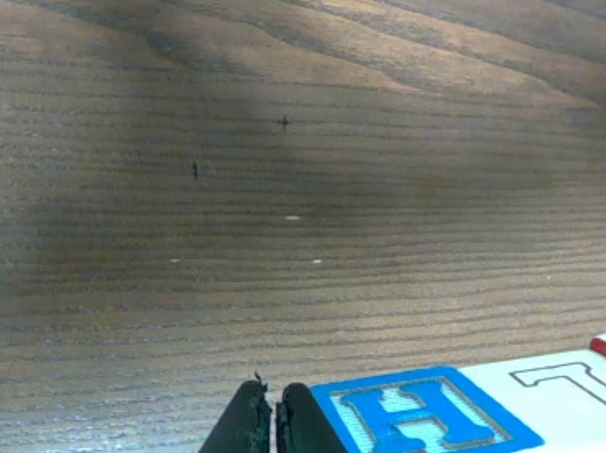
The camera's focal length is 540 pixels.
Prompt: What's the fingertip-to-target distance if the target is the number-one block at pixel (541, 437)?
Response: about 44 mm

